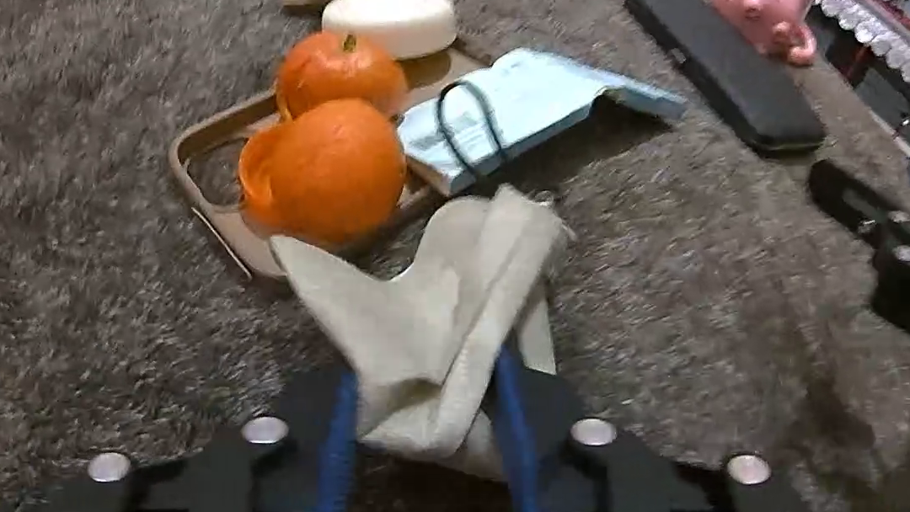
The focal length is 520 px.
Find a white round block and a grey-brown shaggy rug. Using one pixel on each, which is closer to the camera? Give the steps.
White round block: pixel (410, 22), depth ≈ 20.7 cm
Grey-brown shaggy rug: pixel (3, 300), depth ≈ 12.0 cm
Compare the depths: 12.0 < 20.7
Answer: grey-brown shaggy rug
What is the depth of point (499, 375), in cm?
10.1
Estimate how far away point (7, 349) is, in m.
0.11
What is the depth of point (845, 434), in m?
0.13
